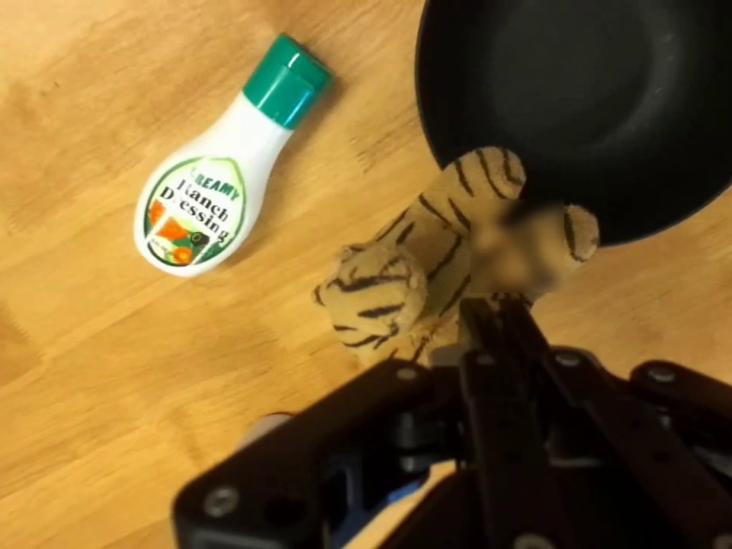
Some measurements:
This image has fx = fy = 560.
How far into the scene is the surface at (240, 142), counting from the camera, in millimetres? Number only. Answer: 302
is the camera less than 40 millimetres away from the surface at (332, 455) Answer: No
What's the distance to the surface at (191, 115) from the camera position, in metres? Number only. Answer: 0.338
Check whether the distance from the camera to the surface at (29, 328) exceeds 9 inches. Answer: Yes
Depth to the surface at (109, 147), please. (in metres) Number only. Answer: 0.349
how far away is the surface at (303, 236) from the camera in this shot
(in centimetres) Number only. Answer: 35.7
